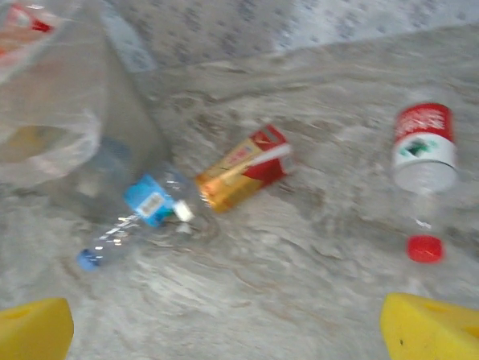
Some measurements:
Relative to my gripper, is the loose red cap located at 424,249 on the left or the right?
Right
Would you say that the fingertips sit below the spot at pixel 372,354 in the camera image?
No
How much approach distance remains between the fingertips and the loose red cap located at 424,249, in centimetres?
~18.7 centimetres
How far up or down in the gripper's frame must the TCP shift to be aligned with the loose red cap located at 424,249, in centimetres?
Down: 11.2 centimetres
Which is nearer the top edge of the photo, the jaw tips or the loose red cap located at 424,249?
The loose red cap located at 424,249
